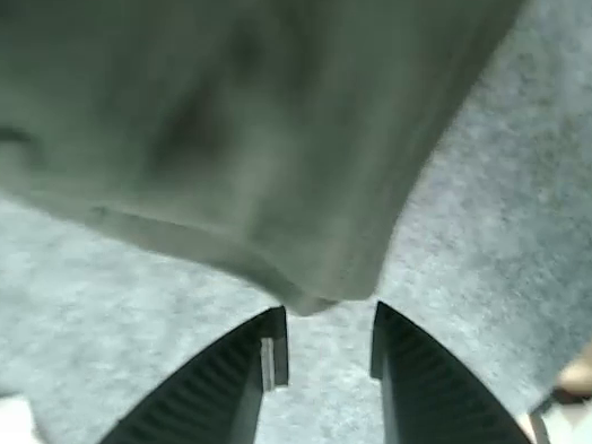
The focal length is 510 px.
So how far away from us is the point at (356, 272) in this picture? Reply in plain English. Relative to the camera, the point at (356, 272) sits at a depth of 18.3 cm.
Can you estimate how far the point at (412, 374) is from the point at (356, 272)? Reply in plain English. As the crow flies, the point at (356, 272) to the point at (412, 374) is 8.1 cm.
The point at (412, 374) vs the point at (542, 20): is the first one farther from the camera? Answer yes or no. no
depth of the point at (318, 324)
Reply in plain English. The point at (318, 324) has a depth from the camera of 19.6 cm.
